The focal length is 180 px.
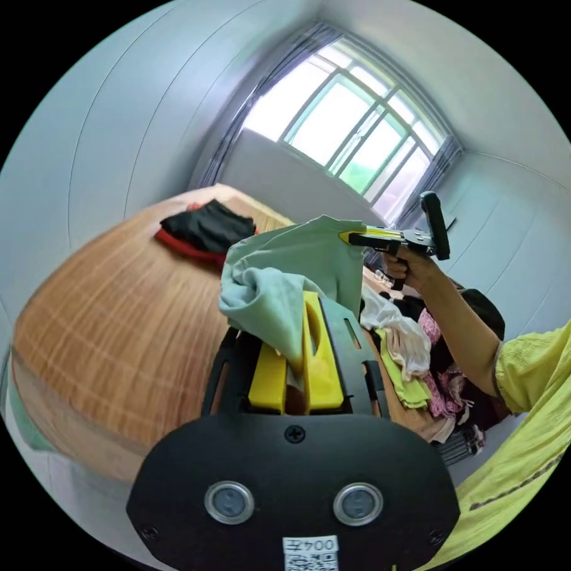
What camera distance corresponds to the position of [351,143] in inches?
62.81

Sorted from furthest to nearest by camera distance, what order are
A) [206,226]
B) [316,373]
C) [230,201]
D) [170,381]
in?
[230,201]
[206,226]
[170,381]
[316,373]

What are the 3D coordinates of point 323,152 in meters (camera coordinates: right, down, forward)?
(0.404, -1.502, 1.666)

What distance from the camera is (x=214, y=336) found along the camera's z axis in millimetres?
305

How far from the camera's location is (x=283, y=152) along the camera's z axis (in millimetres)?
1622

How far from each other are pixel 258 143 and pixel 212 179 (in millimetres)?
640

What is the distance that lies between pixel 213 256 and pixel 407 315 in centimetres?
93.4

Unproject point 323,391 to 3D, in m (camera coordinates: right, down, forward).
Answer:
(0.015, 0.041, 0.062)

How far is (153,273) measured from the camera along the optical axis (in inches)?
12.46

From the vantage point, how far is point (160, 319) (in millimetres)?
262

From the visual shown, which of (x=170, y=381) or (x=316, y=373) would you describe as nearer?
(x=316, y=373)

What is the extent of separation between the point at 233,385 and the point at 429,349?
0.804 meters

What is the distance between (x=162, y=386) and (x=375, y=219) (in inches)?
100.76

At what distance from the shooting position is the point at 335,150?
5.405 ft

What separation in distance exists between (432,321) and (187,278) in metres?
0.948

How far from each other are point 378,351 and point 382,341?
0.141 ft

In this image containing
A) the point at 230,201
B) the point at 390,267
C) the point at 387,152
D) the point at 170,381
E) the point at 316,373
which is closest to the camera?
the point at 316,373

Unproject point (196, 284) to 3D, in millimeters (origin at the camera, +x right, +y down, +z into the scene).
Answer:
(-199, -4, 375)

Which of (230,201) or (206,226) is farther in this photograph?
(230,201)

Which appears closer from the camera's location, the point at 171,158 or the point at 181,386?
the point at 181,386

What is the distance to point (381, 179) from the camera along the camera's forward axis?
1849mm

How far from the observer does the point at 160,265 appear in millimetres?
344

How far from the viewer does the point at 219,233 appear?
490 millimetres
